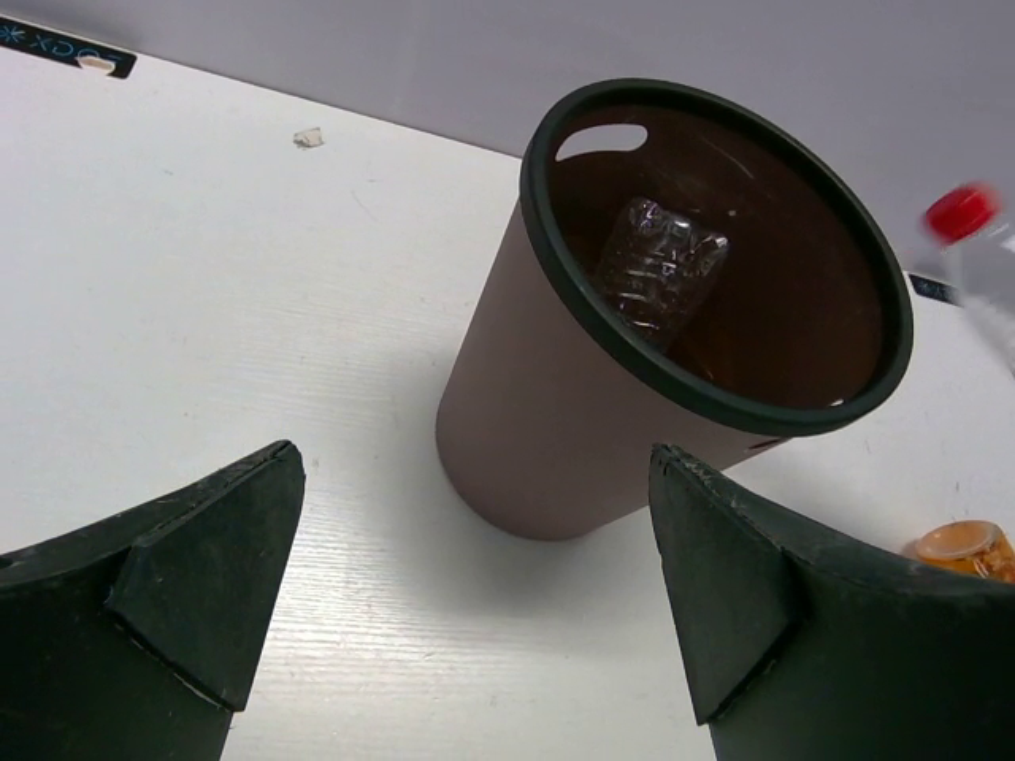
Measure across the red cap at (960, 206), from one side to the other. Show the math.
Real size ≈ 2.5 cm
Edge pixels: (950, 192), (976, 230)
Size in pixels = √((976 - 950)² + (230 - 192)²) = 46 px
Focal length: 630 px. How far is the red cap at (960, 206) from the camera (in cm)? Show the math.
Distance = focal length · real size / size in pixels = 630 · 2.5 / 46 = 34.2 cm
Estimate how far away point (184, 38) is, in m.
0.530
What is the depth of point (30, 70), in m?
0.497
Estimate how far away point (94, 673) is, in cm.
7.4
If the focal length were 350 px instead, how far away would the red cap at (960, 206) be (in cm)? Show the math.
Distance = focal length · real size / size in pixels = 350 · 2.5 / 46 = 19.0 cm
